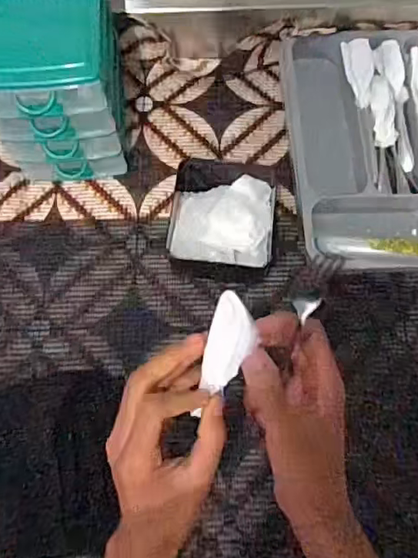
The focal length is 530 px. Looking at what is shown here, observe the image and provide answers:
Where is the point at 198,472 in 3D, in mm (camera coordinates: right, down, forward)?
(-6, 126, 370)

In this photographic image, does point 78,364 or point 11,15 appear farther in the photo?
point 78,364

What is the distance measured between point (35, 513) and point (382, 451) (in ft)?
1.243

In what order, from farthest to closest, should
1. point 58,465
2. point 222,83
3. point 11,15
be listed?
point 222,83, point 58,465, point 11,15

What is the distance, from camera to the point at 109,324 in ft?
2.094

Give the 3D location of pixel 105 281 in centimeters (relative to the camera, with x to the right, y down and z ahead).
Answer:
(-12.6, 0.1, 65.6)

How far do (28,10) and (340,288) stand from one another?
47.5 cm

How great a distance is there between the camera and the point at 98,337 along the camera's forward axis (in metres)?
0.633

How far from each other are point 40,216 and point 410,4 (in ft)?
1.958

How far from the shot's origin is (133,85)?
2.406ft

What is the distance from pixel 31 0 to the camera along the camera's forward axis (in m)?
0.534

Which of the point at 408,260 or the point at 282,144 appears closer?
the point at 408,260

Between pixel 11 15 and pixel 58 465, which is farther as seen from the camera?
pixel 58 465

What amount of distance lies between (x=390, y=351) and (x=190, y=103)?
0.422 meters

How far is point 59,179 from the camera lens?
69.0 cm

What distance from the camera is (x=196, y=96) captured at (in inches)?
28.74

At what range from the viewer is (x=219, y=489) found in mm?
578

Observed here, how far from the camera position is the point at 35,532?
57.1 cm

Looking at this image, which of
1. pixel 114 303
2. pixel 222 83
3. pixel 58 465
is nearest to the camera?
pixel 58 465

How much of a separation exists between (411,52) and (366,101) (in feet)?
0.398

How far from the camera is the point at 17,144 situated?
65.8 centimetres

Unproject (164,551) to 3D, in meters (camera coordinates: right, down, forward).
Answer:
(-0.030, 0.181, 0.383)

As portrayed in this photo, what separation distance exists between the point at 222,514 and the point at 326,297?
26.5 centimetres
